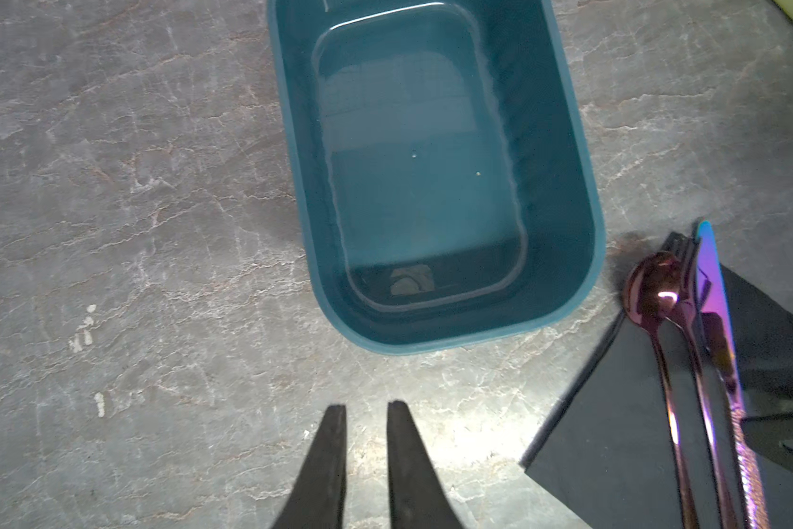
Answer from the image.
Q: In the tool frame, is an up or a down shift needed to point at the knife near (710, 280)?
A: Down
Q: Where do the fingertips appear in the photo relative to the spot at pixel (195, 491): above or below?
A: Above
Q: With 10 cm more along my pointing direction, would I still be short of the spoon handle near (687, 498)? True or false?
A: False
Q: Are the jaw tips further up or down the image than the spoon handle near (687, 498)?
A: Up
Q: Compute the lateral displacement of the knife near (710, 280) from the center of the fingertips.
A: Right by 10.1 in
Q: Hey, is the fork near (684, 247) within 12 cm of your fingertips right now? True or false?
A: False
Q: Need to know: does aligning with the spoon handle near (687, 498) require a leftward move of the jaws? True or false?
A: False
